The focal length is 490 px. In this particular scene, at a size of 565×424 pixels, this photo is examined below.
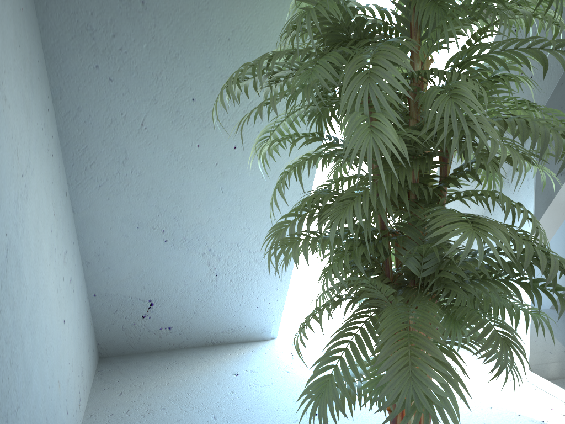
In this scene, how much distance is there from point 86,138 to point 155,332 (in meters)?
1.39

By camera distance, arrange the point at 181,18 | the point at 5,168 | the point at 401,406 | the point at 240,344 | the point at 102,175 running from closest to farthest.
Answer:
the point at 401,406
the point at 5,168
the point at 181,18
the point at 102,175
the point at 240,344

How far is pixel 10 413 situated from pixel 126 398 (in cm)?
136

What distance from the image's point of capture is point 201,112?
6.60 feet

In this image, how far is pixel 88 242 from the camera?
92.5 inches

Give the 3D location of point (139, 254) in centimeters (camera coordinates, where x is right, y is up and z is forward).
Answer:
(-72, -22, 248)

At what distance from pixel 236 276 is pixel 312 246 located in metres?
1.64

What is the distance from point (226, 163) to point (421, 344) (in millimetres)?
1421

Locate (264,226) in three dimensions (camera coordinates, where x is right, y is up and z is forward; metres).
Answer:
(-0.10, -0.07, 2.53)

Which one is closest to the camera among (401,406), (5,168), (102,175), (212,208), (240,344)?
(401,406)

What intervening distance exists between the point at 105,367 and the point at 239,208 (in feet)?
4.24

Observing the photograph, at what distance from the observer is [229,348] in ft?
10.2

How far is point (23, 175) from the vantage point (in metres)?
1.38

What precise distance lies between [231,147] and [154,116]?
361 millimetres

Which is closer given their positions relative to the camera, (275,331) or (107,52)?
(107,52)

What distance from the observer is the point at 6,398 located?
3.76 feet

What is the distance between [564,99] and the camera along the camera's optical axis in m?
2.28

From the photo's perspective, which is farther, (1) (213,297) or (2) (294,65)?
(1) (213,297)

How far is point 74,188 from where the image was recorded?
83.7 inches

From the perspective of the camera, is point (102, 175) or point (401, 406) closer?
point (401, 406)

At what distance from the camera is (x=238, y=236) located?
8.34 feet

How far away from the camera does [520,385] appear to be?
253 cm

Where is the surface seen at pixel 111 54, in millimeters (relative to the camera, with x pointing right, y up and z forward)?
(-620, 570, 1776)
